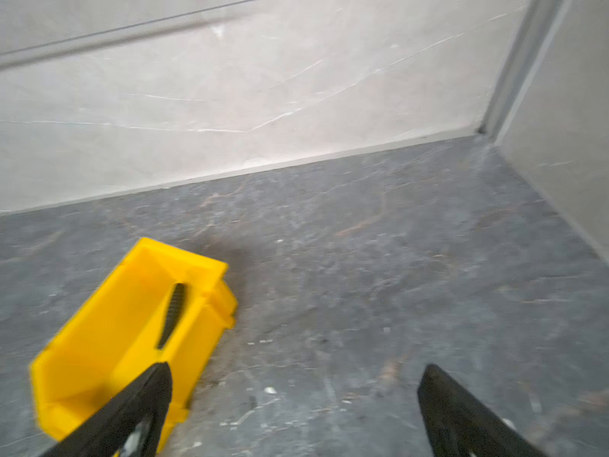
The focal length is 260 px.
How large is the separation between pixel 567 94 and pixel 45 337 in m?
0.769

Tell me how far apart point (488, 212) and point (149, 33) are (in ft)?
1.675

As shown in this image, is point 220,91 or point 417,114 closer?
point 220,91

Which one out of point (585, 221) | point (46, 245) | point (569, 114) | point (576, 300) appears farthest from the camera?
point (46, 245)

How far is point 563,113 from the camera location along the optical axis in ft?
1.244

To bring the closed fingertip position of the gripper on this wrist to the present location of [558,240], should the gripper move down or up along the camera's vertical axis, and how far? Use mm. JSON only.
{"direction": "up", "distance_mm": 36}

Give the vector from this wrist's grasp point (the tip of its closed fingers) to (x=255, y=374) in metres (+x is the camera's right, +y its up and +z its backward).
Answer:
(-0.048, -0.092, -0.172)

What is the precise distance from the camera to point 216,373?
27.1 centimetres

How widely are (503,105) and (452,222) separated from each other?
25.4 cm

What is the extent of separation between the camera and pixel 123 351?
0.910 feet

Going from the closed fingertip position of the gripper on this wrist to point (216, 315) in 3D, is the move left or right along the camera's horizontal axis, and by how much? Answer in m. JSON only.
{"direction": "left", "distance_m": 0.089}

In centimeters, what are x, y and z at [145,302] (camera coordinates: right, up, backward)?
(-18.5, -8.1, -29.4)

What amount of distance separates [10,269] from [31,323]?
13.9 cm

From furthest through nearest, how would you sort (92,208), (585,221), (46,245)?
(92,208) > (46,245) > (585,221)

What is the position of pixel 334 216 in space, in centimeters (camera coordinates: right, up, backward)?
(4.3, 1.6, -38.4)

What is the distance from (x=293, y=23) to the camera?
0.348 m

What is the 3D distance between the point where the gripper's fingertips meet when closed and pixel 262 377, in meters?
0.197

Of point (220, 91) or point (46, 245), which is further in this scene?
point (46, 245)

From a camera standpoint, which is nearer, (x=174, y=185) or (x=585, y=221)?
(x=585, y=221)

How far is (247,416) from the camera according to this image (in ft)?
0.804

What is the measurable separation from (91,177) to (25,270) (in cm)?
17.7

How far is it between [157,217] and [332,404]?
382 millimetres

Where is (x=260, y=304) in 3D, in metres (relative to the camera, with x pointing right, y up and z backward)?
(-0.054, -0.087, -0.312)

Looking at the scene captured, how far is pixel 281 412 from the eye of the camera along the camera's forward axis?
9.60 inches

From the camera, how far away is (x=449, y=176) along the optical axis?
1.334 feet

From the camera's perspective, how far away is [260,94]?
15.90 inches

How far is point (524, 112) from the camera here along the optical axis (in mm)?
432
